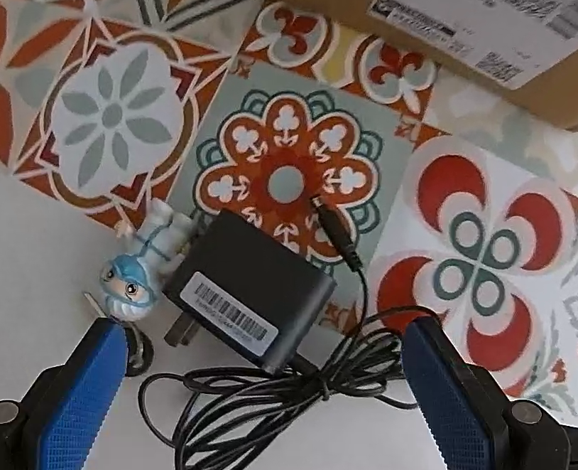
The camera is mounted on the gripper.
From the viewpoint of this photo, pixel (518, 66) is 15.3 centimetres away.
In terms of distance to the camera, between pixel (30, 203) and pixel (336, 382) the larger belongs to pixel (30, 203).
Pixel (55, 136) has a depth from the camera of 19.5 centimetres.
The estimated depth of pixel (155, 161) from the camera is 19.1 centimetres.
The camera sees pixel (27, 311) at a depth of 18.8 centimetres.
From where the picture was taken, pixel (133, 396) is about 18.2 centimetres away.
